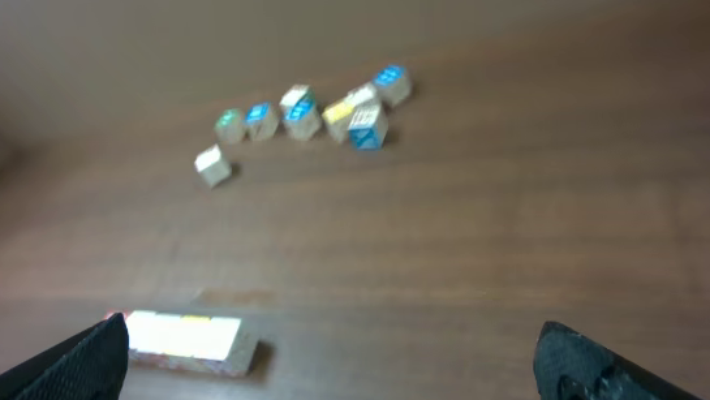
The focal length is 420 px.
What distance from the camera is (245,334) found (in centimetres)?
31.8

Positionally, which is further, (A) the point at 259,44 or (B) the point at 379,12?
(A) the point at 259,44

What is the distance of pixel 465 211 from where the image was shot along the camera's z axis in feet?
1.17

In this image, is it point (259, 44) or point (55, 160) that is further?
point (55, 160)

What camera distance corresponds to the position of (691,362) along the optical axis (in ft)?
0.78

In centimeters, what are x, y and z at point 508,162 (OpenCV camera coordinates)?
(13.5, -3.4, 37.9)

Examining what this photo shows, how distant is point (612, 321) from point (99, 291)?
0.47m

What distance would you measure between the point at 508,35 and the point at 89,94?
70.9cm

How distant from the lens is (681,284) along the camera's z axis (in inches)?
10.41

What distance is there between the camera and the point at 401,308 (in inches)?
12.36

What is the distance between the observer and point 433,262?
33.3 centimetres

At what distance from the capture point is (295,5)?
560 mm

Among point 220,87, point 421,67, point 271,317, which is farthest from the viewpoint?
point 220,87

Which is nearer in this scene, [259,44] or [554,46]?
[554,46]

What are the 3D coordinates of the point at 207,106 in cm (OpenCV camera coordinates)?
(-24.9, -15.8, 69.6)

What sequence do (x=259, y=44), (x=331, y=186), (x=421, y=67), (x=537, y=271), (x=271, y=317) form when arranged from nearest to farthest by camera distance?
(x=537, y=271), (x=271, y=317), (x=331, y=186), (x=421, y=67), (x=259, y=44)

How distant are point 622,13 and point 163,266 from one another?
0.58 metres

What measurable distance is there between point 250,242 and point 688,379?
33.8 cm

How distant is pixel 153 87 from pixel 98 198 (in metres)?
0.22

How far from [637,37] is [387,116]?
0.878ft

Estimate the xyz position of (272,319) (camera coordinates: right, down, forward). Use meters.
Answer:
(-0.067, 0.097, 0.344)

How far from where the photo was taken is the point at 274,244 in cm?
40.5

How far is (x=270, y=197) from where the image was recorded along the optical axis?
459 mm
